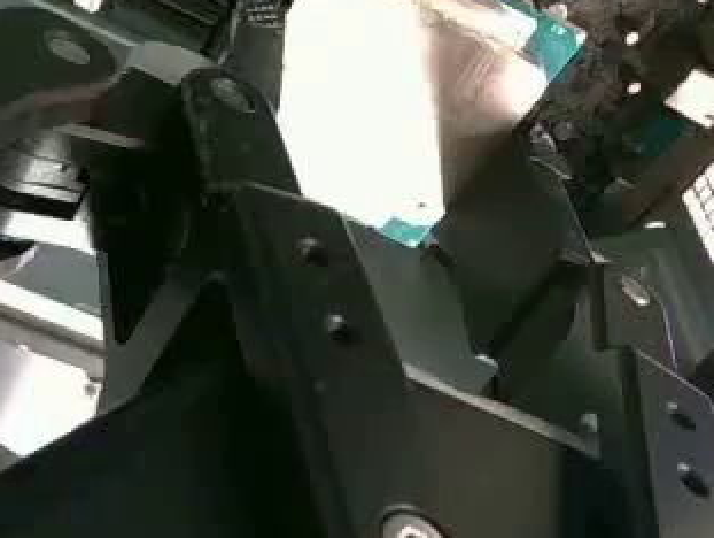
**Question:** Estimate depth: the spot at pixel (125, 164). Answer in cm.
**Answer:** 10.5cm, roughly.

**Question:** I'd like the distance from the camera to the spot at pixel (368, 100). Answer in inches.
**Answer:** Roughly 5.7in from the viewpoint.

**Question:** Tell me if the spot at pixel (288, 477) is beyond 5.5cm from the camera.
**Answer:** Yes

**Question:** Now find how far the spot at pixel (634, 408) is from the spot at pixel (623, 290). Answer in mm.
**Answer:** My estimate is 29mm.

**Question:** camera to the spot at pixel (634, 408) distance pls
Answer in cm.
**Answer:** The camera is 9.4cm from the spot at pixel (634, 408).

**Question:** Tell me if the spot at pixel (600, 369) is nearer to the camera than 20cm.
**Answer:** Yes

